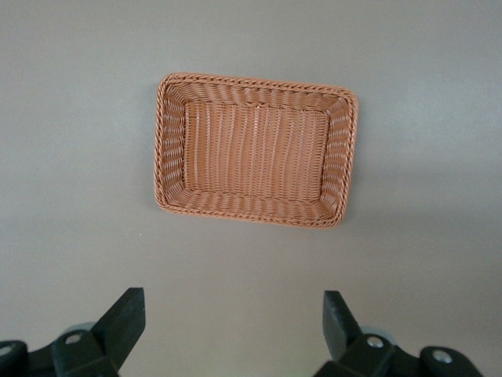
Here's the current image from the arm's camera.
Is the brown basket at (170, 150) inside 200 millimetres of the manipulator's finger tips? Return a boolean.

False

